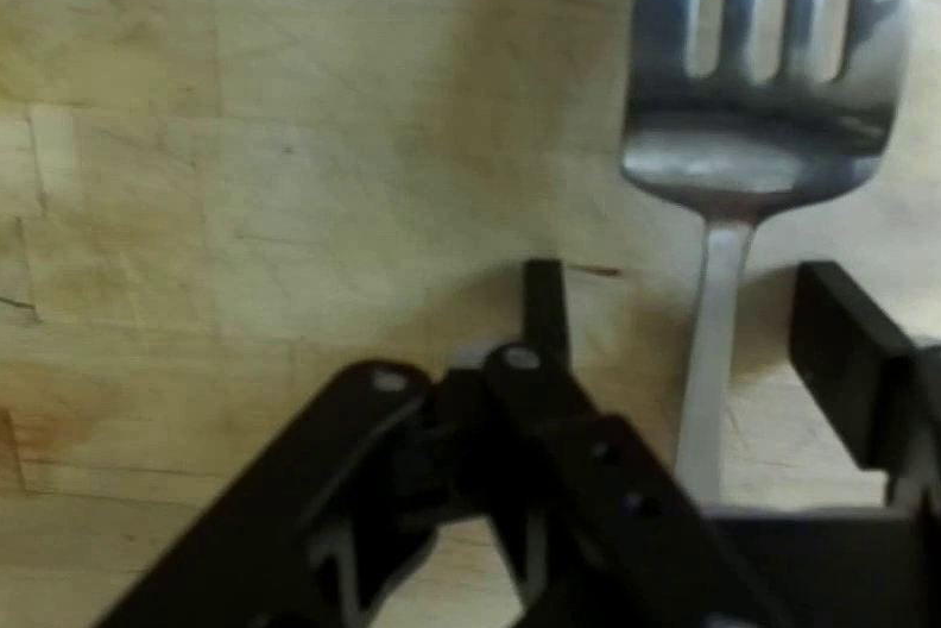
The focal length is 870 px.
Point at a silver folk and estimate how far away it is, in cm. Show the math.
Location: (755, 139)
Opposite edges: (622, 135), (885, 153)
Size in pixels = sqrt((885 - 622)**2 + (153 - 135)**2) = 264 px
True size ~ 4.0 cm
Distance = focal length * true size / size in pixels = 870 * 4.0 / 264 = 13.2 cm
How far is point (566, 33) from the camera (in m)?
0.148
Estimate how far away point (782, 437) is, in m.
0.184
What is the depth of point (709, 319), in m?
0.166
